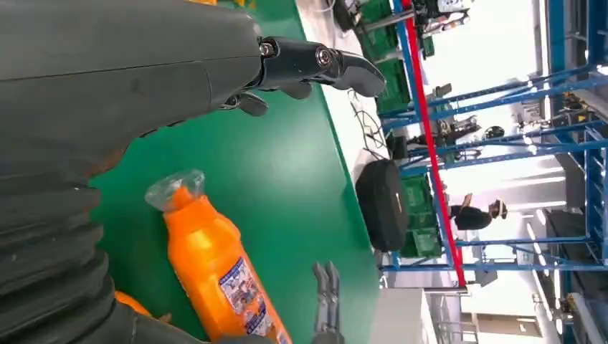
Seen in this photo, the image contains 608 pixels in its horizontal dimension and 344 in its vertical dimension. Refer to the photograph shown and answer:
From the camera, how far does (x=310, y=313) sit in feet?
1.915

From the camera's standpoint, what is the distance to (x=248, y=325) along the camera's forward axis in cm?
35.4

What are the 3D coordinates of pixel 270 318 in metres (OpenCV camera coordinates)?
(-0.049, 0.186, 0.392)

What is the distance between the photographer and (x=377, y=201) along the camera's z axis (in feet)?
3.042

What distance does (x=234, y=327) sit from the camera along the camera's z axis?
1.122 feet

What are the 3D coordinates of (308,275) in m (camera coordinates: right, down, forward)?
(-0.001, 0.200, 0.603)

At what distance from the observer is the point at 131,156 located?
1.073 feet

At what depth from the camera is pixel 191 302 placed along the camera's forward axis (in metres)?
0.344

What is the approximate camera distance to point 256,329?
14.26 inches

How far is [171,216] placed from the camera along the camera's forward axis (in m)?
0.329

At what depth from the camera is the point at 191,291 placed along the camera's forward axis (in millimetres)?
332
